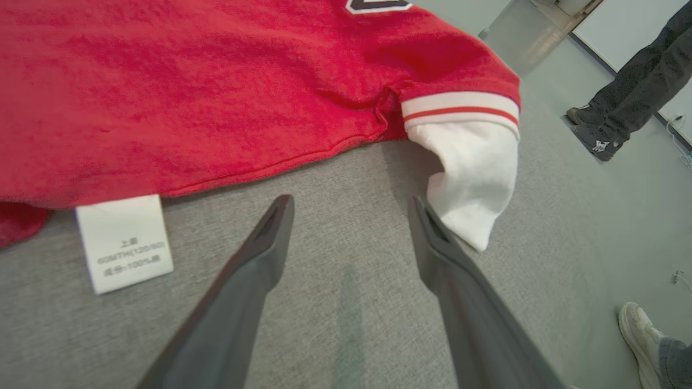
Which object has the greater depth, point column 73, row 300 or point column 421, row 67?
point column 421, row 67
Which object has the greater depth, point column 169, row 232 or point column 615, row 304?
point column 615, row 304
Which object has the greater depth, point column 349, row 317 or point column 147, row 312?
point column 349, row 317
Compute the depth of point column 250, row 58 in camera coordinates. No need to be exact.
14 cm
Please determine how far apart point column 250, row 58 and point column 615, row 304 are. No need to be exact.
39 cm
